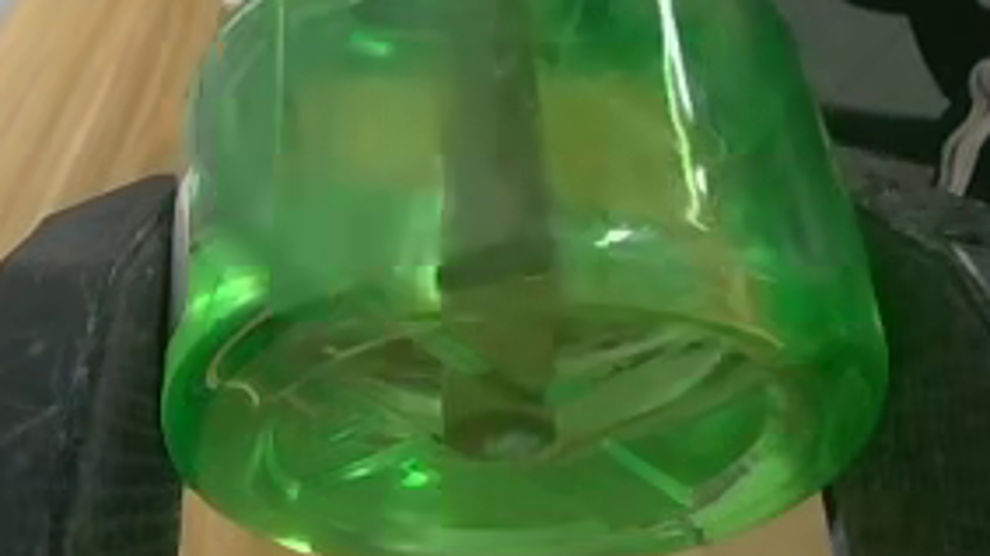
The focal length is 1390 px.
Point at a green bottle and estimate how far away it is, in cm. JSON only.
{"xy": [529, 298], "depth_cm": 6.9}
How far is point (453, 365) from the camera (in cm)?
7.4
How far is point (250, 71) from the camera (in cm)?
8.6
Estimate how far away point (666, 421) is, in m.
0.08
